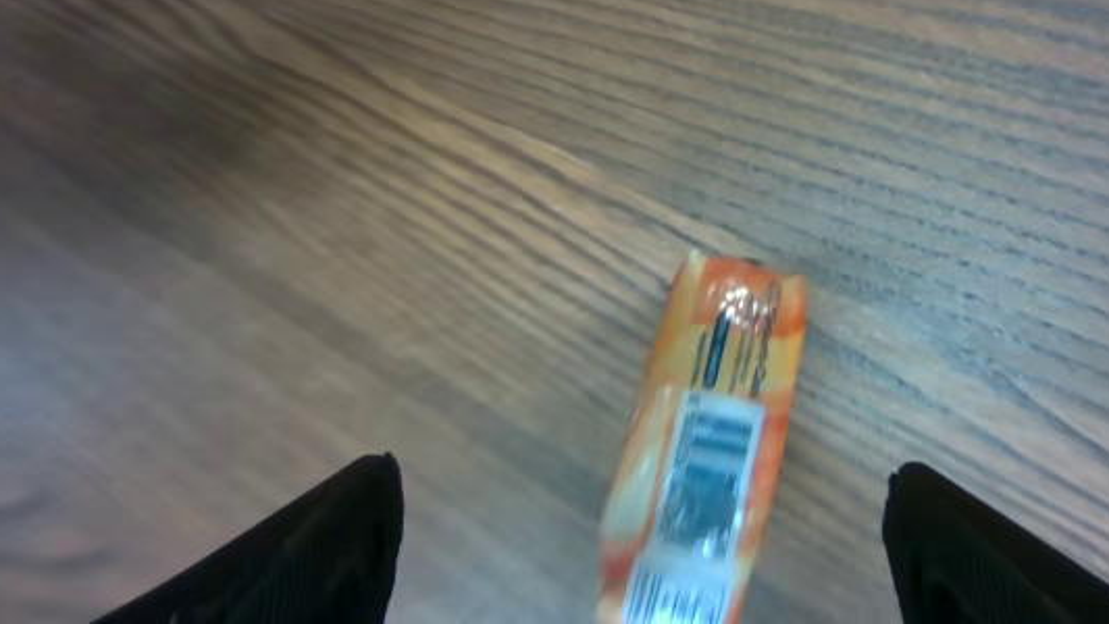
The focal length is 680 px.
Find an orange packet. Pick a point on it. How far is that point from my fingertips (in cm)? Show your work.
Where the fingertips would meet: pixel (648, 494), depth ≈ 9.5 cm
Orange packet: pixel (704, 448), depth ≈ 12.6 cm
Ahead = object depth - fingertip depth = 12.6 - 9.5 = 3.1 cm
Right of the fingertips ≈ 1.0 cm
Down from the fingertips ≈ 0.3 cm
Total distance = √(ahead² + right² + down²) = √(3.1² + 1.0² + 0.3²) = 3.3 cm
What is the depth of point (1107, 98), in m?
0.17
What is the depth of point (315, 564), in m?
0.07
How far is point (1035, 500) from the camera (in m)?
0.16
